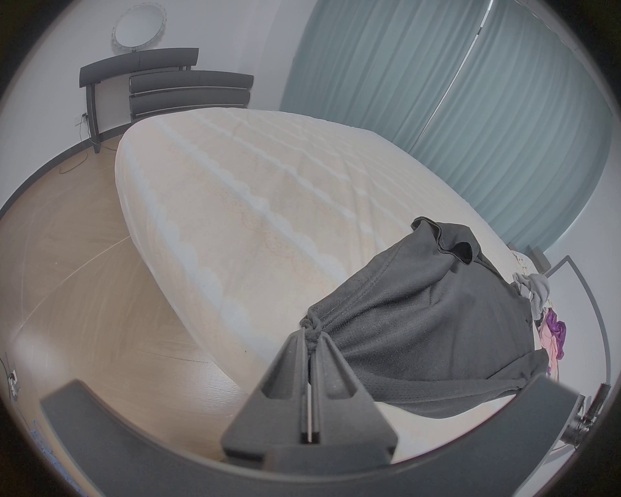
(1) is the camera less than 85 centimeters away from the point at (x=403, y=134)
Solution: no
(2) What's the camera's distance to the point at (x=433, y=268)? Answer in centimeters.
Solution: Looks like 15.1 centimeters.
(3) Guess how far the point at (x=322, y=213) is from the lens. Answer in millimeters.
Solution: Around 171 millimeters.
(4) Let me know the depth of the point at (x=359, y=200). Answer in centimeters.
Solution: Close to 21.5 centimeters.
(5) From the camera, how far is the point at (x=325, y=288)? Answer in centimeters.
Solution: It's 11.9 centimeters away.
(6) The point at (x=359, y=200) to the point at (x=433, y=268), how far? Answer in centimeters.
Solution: Around 12.4 centimeters.
